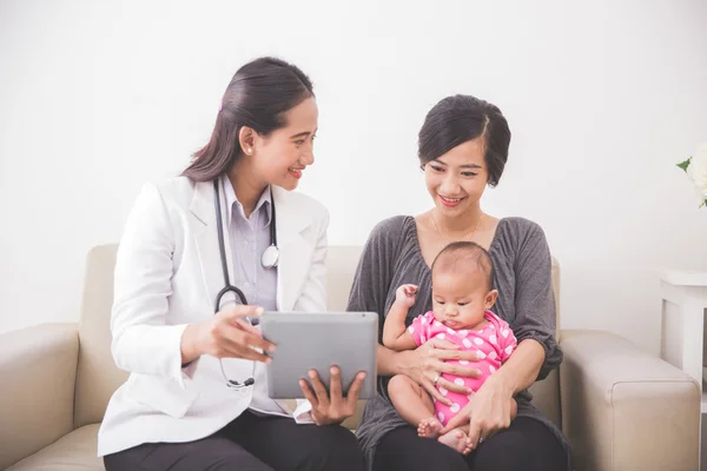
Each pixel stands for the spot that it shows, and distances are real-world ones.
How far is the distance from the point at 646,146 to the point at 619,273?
0.44 m

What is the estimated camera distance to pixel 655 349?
2389 mm

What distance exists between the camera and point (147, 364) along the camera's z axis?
137 centimetres

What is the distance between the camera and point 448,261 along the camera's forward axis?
5.40ft

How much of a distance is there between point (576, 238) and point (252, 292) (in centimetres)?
127

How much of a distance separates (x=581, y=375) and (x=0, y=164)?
6.83 ft

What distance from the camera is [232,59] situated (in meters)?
2.45

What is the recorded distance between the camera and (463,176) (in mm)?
1767

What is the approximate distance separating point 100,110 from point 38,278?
646mm

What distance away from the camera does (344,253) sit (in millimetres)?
2188

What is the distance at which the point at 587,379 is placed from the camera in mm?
1741

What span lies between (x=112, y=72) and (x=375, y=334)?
5.42ft

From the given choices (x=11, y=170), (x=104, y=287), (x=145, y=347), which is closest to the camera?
(x=145, y=347)

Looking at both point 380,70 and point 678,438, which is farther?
point 380,70

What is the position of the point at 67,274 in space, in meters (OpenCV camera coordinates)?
(-1.02, 0.14, 2.49)

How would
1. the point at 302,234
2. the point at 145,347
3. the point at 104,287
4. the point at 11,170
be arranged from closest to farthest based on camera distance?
the point at 145,347, the point at 302,234, the point at 104,287, the point at 11,170

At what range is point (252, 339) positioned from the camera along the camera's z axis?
128 cm

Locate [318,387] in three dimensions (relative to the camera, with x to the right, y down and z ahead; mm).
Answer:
(-69, 304, 1386)

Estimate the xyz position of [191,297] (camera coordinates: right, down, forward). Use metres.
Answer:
(-0.35, 0.13, 1.50)

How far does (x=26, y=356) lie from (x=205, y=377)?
67 cm

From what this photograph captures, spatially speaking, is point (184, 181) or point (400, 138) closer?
point (184, 181)

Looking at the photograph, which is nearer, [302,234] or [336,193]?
[302,234]

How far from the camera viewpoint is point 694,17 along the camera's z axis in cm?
233
